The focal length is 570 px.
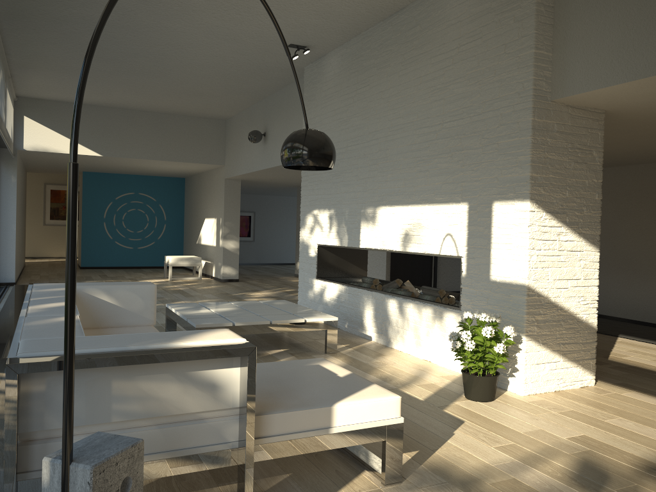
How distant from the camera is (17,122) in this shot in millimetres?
9144

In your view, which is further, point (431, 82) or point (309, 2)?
point (309, 2)

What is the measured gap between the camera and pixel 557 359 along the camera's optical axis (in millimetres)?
3859

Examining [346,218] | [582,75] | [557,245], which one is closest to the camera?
[582,75]

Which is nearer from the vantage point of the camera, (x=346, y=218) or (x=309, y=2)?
(x=309, y=2)

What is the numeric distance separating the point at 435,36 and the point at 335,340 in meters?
2.66

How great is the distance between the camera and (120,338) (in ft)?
6.64

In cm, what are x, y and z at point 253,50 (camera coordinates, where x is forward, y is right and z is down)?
(642, -84, -212)

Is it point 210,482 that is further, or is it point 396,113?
point 396,113

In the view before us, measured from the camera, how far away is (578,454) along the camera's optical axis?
276 cm

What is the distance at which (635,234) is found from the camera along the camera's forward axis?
694 centimetres

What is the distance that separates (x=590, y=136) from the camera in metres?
3.94

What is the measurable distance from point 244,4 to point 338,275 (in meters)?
3.14

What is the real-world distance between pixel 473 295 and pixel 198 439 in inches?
105

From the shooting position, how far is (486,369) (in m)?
3.60

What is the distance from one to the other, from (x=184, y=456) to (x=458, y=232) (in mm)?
2913

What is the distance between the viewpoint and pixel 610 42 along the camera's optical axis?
3372mm

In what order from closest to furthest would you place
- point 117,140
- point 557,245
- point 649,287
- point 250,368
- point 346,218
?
point 250,368 → point 557,245 → point 346,218 → point 649,287 → point 117,140

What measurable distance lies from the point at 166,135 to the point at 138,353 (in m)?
8.93

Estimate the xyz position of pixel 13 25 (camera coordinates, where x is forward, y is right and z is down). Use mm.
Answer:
(5814, -3216, -2177)

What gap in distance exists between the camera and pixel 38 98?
30.2ft

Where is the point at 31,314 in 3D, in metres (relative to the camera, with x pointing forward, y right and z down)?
(2.48, -1.30, 0.33)

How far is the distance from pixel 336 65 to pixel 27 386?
5.17 meters
